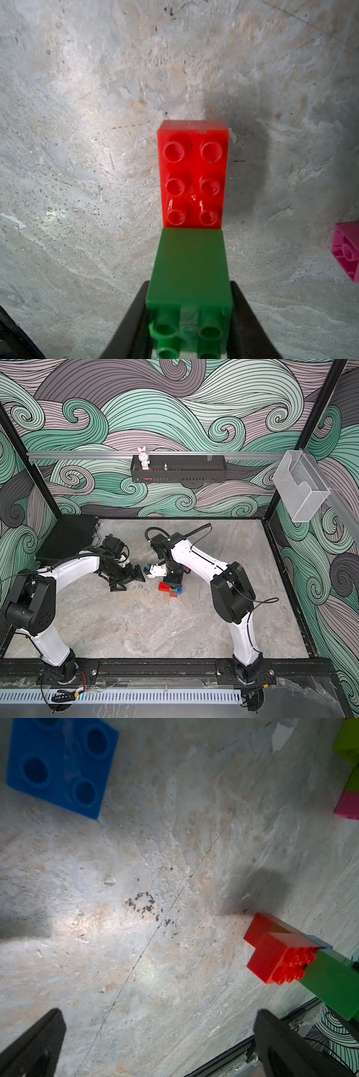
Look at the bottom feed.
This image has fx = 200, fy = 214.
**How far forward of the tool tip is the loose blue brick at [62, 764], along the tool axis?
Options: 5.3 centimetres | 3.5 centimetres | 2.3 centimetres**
2.3 centimetres

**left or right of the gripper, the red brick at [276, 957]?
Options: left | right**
right

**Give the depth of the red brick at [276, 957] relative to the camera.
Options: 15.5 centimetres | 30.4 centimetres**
15.5 centimetres

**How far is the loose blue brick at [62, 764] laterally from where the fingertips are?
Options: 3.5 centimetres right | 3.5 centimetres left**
3.5 centimetres left

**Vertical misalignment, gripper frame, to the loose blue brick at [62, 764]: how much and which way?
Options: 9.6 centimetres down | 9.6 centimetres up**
9.6 centimetres up

